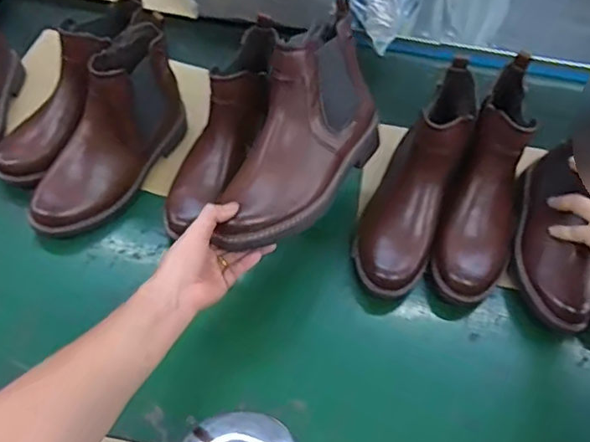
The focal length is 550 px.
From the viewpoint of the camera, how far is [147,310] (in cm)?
49.5

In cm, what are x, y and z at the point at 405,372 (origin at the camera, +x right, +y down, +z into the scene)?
(12.9, 17.9, 63.6)

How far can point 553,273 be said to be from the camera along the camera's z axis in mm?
681

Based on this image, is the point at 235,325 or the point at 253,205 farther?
the point at 235,325

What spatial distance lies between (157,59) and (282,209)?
0.28 meters

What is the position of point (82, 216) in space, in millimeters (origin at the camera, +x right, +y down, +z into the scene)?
(-278, -5, 708)

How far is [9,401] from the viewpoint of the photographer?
382 mm

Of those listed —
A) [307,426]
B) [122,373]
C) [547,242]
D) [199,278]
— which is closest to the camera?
[122,373]

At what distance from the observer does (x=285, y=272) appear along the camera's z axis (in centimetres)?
70.5

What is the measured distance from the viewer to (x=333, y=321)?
0.67 metres

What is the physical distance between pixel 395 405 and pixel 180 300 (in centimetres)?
28.4

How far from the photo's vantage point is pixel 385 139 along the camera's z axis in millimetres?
799

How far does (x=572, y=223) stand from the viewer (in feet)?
2.22

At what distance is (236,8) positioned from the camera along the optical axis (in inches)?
36.58

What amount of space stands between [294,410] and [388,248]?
0.23 m

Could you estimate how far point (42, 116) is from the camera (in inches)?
28.73

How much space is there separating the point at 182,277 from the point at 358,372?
0.25 m

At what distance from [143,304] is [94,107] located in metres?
0.30

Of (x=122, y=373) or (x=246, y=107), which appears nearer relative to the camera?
(x=122, y=373)

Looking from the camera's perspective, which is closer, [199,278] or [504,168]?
[199,278]

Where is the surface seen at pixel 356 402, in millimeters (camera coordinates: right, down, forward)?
(72, 213, 629)

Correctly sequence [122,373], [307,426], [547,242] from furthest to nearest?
[547,242] > [307,426] > [122,373]

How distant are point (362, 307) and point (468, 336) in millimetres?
134
